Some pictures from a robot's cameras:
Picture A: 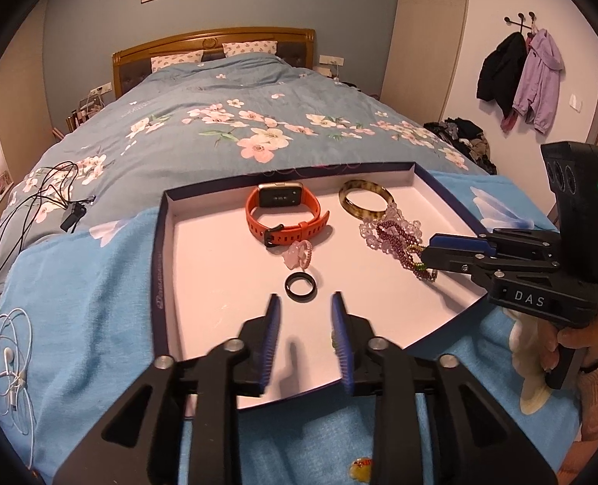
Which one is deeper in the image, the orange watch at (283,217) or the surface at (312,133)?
the surface at (312,133)

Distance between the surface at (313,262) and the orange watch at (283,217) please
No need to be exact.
6 cm

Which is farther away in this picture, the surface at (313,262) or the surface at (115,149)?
the surface at (115,149)

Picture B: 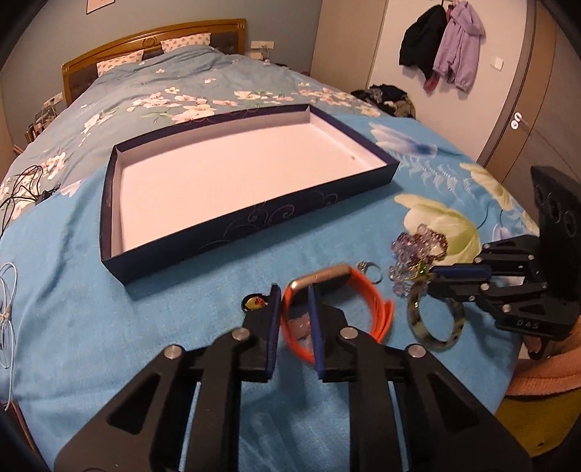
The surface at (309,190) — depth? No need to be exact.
17 cm

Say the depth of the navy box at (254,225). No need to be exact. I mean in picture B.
17 cm

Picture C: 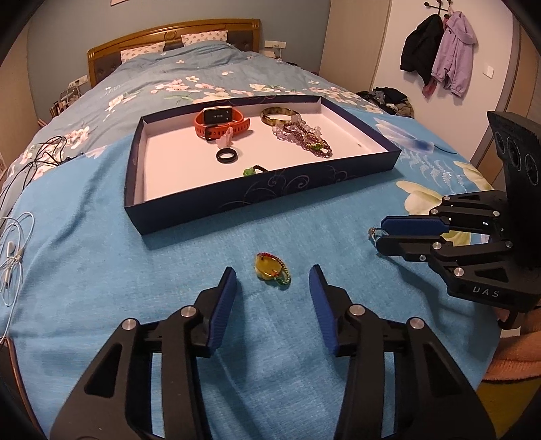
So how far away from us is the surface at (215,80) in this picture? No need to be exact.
73 cm

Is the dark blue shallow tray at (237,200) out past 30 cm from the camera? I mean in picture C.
no

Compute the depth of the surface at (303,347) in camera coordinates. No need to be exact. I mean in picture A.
14 cm

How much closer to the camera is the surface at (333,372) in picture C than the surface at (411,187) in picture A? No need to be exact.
19 cm

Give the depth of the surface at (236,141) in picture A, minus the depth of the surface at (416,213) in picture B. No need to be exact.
20 cm

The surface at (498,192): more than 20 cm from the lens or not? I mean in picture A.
yes

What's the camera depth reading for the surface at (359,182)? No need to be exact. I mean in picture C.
21 cm

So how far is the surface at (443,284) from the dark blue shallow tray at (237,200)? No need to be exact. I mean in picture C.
20 cm

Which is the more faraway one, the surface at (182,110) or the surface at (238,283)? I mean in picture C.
the surface at (182,110)

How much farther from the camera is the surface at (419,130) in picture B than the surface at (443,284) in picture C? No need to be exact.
30 cm

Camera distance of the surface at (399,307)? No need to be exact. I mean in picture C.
12 cm

